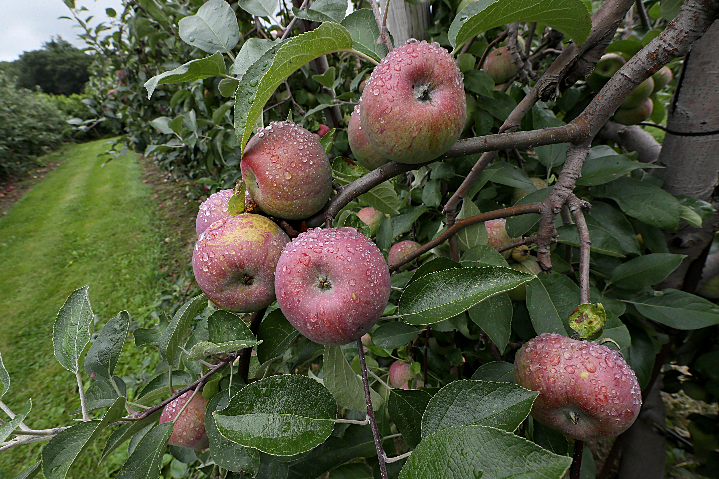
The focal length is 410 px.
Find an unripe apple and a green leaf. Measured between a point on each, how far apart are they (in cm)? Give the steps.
Unripe apple: at (579, 387), depth: about 23.1 cm
Green leaf: at (454, 292), depth: about 23.0 cm
Offset across the image: about 8.9 cm
Depth offset = 23.1 - 23.0 = 0.1 cm
Straight-line distance = sqrt(offset across the image^2 + depth offset^2) = sqrt(8.9^2 + 0.1^2) = 8.9 cm
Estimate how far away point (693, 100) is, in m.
0.34
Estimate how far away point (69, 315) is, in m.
0.29
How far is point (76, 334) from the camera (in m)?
0.28
